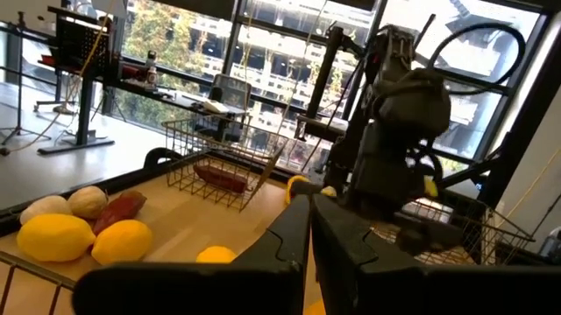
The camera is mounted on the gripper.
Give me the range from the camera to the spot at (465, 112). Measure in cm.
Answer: 312.3 cm
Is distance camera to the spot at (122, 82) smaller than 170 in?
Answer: yes
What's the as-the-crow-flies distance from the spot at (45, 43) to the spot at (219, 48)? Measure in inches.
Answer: 71.5 in
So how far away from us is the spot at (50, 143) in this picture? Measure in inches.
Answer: 102.9 in
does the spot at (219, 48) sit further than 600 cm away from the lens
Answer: no
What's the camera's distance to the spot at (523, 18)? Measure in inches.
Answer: 113.0 in
